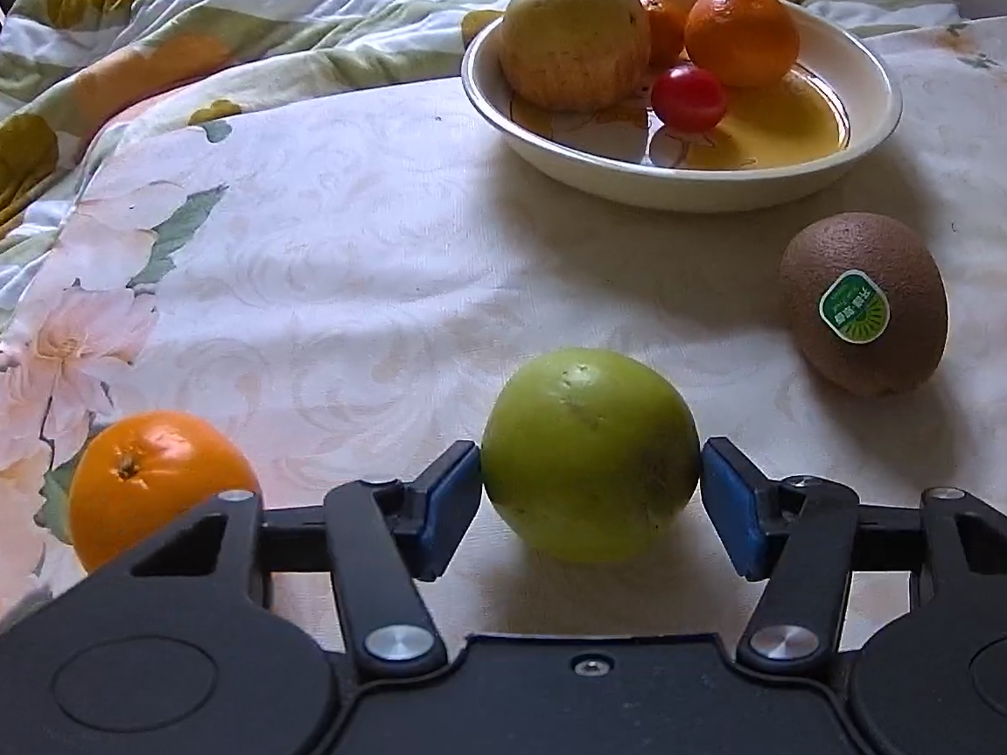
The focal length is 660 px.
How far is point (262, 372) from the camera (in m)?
0.201
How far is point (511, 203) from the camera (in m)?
0.254
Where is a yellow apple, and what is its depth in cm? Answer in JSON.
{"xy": [575, 38], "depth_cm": 25.5}
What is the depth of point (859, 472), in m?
0.173
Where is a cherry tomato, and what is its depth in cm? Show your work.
Location: (688, 99)
Edges: (661, 74), (715, 127)
Apparent size = sqrt((715 - 661)**2 + (127 - 74)**2) = 76 px
Physical size ~ 3.2 cm
Depth = focal length * physical size / apparent size = 660 * 3.2 / 76 = 27.8 cm
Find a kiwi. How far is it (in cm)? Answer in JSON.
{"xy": [863, 303], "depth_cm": 17.1}
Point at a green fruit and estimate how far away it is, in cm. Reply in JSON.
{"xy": [589, 452], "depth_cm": 12.1}
